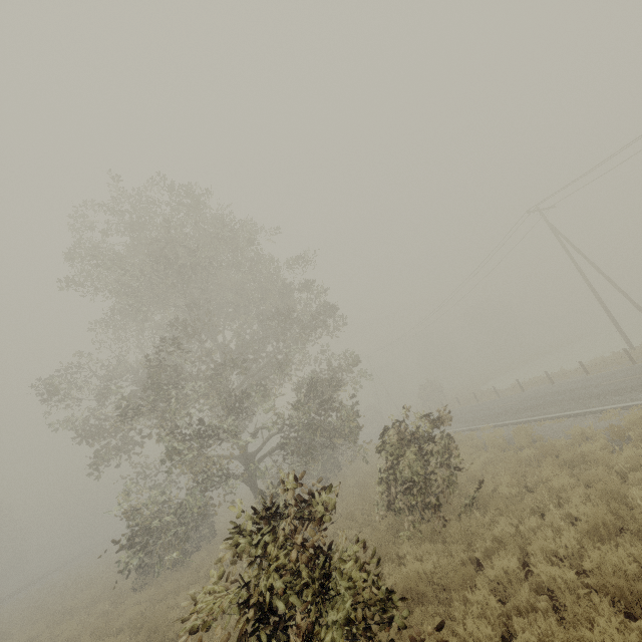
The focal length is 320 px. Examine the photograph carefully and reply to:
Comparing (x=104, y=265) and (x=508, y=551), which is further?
(x=104, y=265)

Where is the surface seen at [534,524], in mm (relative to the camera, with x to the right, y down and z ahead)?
(4477, 4267, 6742)

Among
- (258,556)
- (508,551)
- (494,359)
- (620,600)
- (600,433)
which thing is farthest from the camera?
(494,359)

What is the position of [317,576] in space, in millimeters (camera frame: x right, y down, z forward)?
(-42, 3082, 3875)

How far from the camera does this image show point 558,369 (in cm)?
3155

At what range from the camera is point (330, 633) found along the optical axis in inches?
131

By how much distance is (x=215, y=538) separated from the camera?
18.1 m

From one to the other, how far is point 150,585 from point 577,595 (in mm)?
17031

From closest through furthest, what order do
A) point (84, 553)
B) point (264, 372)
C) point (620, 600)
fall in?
1. point (620, 600)
2. point (264, 372)
3. point (84, 553)

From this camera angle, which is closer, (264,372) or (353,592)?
(353,592)

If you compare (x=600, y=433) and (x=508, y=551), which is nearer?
(x=508, y=551)

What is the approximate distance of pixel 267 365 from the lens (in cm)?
1969

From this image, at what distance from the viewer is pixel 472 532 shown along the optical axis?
721 cm

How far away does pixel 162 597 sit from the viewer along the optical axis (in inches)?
482

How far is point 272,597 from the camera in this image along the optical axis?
3746mm

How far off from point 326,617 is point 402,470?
6.03 m

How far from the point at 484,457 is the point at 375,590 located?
1053 cm
